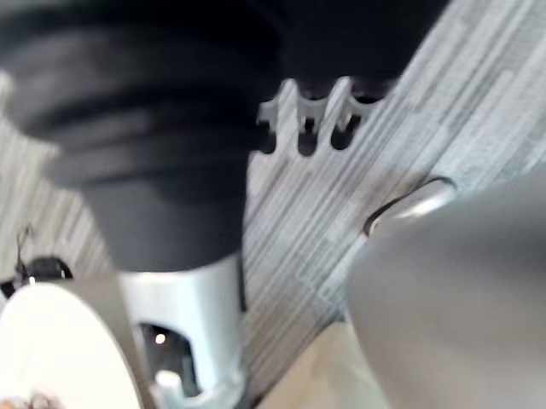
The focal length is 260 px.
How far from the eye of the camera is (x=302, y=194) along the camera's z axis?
620 millimetres

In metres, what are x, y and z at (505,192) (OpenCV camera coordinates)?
(0.077, -0.007, 0.082)

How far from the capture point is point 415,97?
0.517 metres

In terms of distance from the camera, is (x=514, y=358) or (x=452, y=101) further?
(x=452, y=101)

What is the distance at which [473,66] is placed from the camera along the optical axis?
0.475 m

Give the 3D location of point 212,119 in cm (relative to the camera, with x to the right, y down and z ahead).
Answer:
(-1.1, -1.9, 5.3)

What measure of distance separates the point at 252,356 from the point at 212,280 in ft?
2.332

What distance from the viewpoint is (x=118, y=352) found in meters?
0.506

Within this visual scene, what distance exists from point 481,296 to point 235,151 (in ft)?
0.243

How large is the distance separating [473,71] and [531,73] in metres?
0.090

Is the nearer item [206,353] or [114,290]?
[206,353]

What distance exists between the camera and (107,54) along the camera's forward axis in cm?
4.1

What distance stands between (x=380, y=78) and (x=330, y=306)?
0.586 meters

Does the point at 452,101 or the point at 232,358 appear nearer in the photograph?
the point at 232,358

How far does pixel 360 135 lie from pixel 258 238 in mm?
343

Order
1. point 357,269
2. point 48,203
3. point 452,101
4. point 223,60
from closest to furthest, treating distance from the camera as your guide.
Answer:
point 223,60
point 357,269
point 452,101
point 48,203

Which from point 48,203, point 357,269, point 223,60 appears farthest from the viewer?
point 48,203

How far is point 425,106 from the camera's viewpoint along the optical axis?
511mm

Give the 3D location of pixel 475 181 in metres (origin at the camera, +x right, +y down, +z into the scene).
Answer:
(0.392, -0.062, 0.477)

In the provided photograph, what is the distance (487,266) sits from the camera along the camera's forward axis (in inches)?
2.76

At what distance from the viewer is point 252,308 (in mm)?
675

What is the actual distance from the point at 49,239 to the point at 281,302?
1.089 meters

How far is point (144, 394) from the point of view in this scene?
49.8cm
